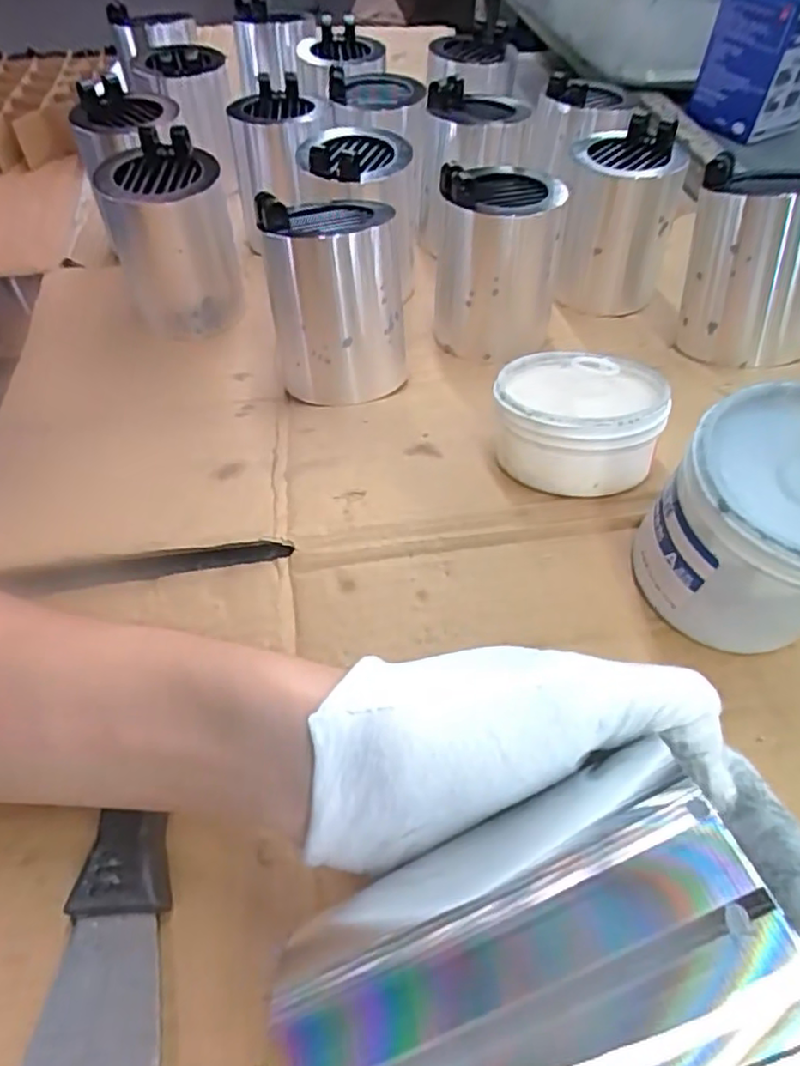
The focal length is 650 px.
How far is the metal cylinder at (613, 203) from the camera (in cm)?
52.0
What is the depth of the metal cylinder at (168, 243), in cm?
49.0
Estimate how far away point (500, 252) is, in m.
0.427
